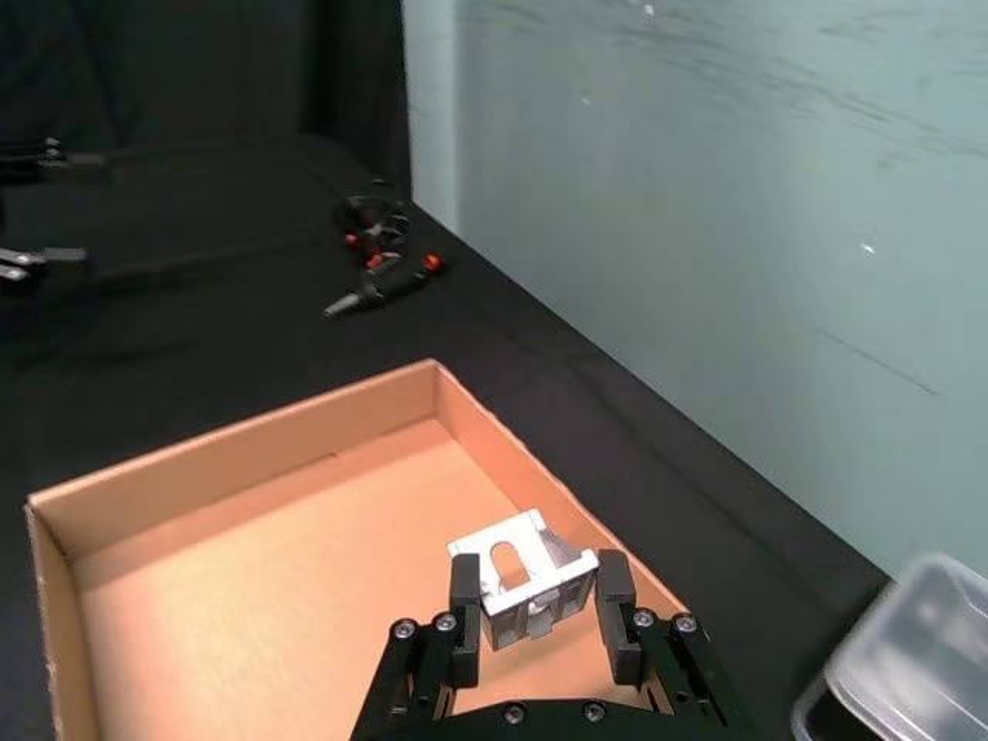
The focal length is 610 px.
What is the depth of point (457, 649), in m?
0.133
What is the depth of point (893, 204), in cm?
49.5
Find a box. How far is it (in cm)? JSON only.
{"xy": [227, 575], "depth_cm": 27.6}
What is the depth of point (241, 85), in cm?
80.5
